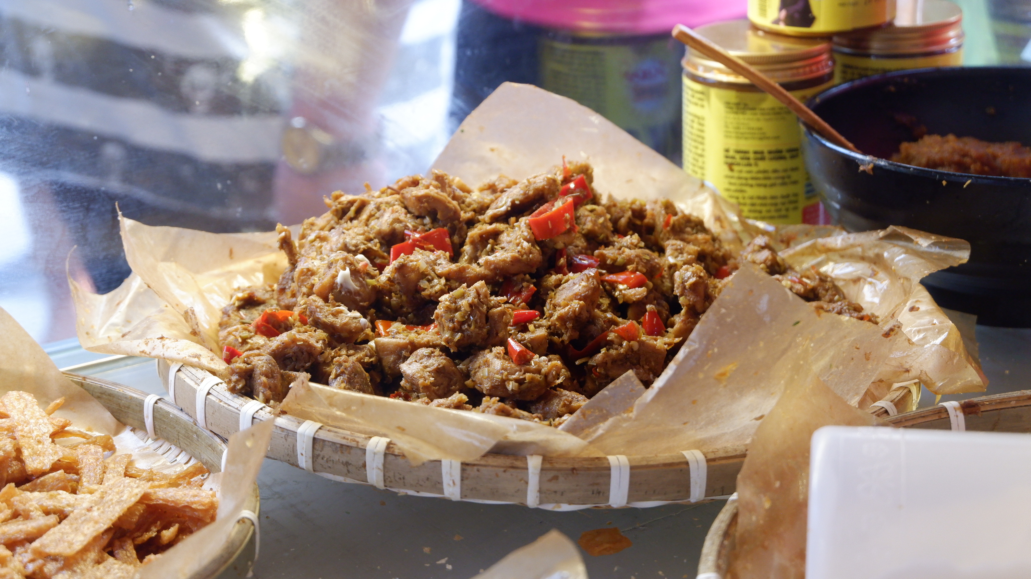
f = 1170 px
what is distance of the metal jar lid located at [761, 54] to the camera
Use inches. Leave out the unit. 26.6
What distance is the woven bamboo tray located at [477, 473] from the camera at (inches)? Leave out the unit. 18.3
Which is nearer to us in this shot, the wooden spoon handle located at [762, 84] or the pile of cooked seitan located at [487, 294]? pile of cooked seitan
